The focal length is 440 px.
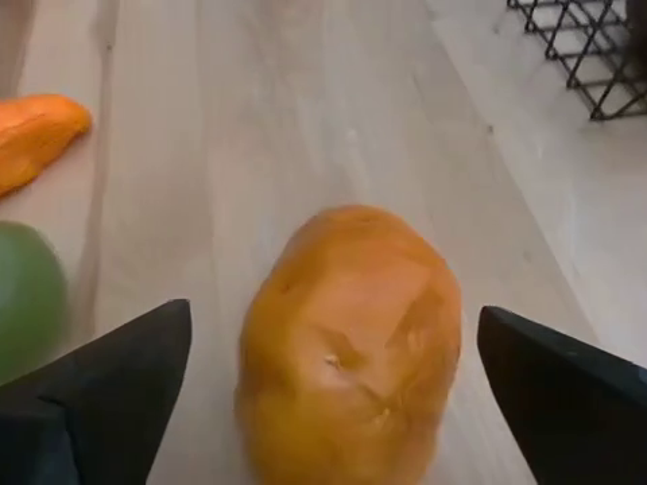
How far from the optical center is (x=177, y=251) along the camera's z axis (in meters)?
0.176

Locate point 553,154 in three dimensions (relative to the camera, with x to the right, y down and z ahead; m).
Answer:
(0.113, -0.043, 0.220)

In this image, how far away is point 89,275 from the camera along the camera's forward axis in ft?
0.548

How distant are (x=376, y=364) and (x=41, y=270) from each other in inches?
4.32

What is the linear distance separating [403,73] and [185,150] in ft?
0.414

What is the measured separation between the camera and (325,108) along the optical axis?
224mm

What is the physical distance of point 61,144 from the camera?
19.0cm

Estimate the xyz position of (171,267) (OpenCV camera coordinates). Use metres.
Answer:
(-0.061, 0.010, 0.172)

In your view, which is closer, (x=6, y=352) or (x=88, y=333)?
(x=6, y=352)

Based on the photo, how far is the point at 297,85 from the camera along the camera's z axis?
9.09 inches

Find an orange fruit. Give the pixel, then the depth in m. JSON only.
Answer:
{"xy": [352, 336], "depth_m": 0.107}

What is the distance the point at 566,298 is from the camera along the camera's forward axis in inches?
7.08

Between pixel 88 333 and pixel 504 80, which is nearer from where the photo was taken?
pixel 88 333

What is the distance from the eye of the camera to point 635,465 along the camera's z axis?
0.216 ft

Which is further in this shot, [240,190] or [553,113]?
[553,113]

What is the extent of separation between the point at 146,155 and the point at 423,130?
0.445 ft

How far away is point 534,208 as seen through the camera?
0.202 meters

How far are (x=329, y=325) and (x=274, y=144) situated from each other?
0.124 m
